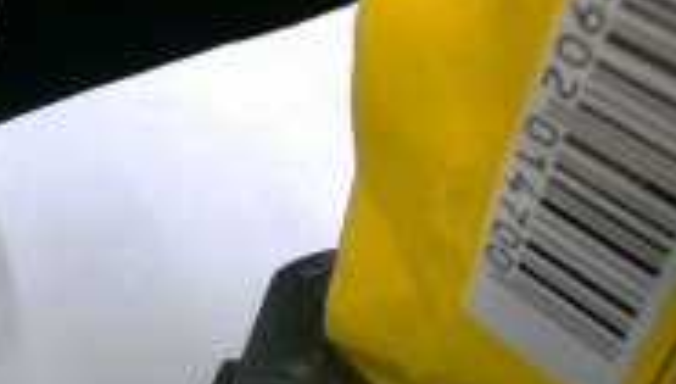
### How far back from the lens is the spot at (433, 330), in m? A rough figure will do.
0.07

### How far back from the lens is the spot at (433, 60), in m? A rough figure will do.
0.07

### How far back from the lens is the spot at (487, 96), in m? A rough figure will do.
0.06

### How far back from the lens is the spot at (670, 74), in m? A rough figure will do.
0.05

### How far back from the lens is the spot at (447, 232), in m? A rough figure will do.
0.07

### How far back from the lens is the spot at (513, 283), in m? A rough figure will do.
0.06

